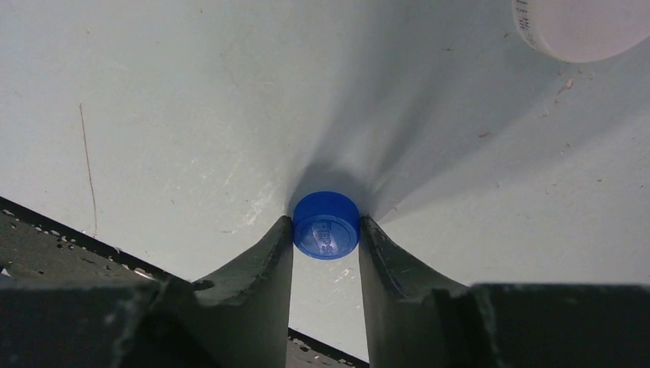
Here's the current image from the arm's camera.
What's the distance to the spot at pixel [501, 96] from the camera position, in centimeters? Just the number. 11.3
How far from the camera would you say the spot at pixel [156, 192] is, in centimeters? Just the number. 14.6
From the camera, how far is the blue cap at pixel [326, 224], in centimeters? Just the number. 13.4
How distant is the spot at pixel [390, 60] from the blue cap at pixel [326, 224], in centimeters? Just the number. 6.6
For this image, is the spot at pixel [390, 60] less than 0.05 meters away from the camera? no
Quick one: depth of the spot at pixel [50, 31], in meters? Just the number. 0.107
